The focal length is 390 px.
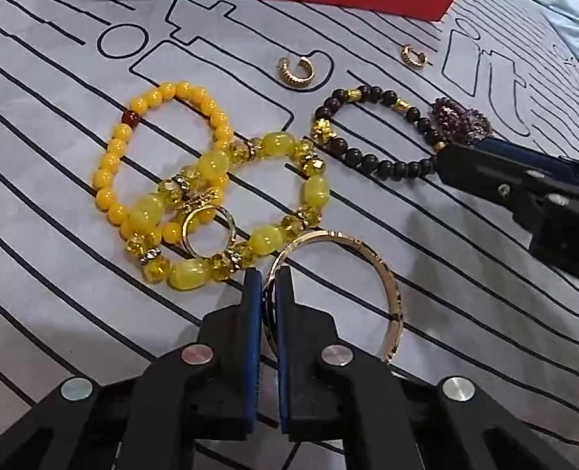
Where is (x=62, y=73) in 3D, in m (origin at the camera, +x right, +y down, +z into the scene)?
(-0.102, -0.069, 0.142)

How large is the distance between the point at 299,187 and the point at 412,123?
0.272 ft

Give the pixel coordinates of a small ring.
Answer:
(207, 233)

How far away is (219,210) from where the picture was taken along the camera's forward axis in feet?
0.47

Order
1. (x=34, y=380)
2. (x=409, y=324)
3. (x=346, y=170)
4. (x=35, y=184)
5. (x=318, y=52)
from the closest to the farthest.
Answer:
(x=34, y=380) < (x=35, y=184) < (x=409, y=324) < (x=346, y=170) < (x=318, y=52)

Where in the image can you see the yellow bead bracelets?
(165,151)

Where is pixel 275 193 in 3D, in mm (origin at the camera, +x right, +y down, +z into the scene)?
(-6, -17, 155)

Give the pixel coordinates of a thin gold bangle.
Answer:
(385, 279)

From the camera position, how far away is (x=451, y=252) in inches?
6.71

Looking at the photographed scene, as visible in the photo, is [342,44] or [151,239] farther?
[342,44]

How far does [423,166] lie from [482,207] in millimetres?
43

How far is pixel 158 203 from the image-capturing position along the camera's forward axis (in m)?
0.14

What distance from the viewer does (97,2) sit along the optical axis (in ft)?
0.54

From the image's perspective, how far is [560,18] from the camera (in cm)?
47.0

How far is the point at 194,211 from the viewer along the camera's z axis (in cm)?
14.0

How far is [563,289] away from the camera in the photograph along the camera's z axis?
18.7 cm

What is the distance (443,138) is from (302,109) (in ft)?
0.26

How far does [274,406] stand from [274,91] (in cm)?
13.5

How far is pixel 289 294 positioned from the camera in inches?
4.15

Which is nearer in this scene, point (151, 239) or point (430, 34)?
point (151, 239)
